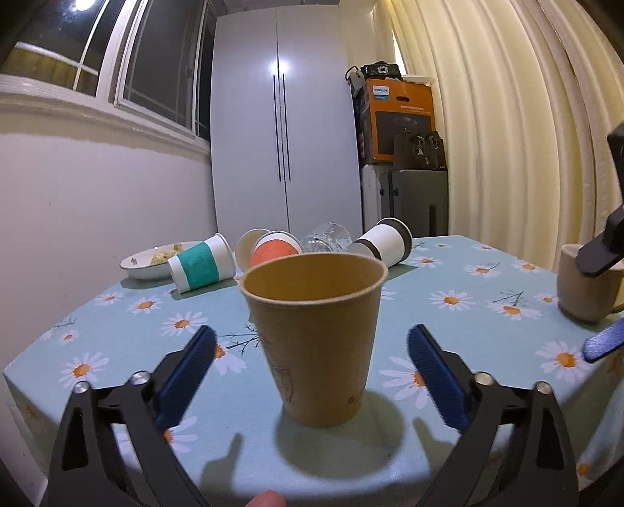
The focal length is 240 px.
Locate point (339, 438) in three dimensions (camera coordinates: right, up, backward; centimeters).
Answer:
(1.5, -10.0, -10.4)

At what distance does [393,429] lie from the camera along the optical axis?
0.345 feet

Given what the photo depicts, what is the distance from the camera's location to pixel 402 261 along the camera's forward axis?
397 millimetres

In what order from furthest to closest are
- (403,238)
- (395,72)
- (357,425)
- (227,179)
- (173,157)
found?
(227,179)
(395,72)
(173,157)
(403,238)
(357,425)

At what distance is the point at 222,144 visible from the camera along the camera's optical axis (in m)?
1.49

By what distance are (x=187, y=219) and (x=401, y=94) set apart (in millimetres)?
1451

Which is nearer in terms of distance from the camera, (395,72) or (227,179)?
(395,72)

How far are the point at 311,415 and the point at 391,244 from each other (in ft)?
0.89

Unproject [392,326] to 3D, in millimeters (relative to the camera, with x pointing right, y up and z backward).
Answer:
(76, -68, -214)

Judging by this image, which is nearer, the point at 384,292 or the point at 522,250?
the point at 384,292

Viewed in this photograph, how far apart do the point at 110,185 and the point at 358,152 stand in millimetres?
1485

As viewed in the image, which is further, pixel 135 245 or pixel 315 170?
pixel 315 170

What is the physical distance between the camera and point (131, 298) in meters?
0.31

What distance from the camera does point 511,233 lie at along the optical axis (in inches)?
31.95

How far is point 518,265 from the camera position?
1.035 ft

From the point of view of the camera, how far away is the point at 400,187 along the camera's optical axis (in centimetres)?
113.1

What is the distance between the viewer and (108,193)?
0.60 meters

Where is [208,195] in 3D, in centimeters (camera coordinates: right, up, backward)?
(-70.9, 40.2, -154.2)

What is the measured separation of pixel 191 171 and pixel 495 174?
5.298 feet

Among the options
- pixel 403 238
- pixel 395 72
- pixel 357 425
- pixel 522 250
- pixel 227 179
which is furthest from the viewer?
pixel 227 179

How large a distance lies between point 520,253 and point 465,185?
1.489 feet

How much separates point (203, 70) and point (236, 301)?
1.88 meters

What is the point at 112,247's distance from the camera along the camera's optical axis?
63.0cm
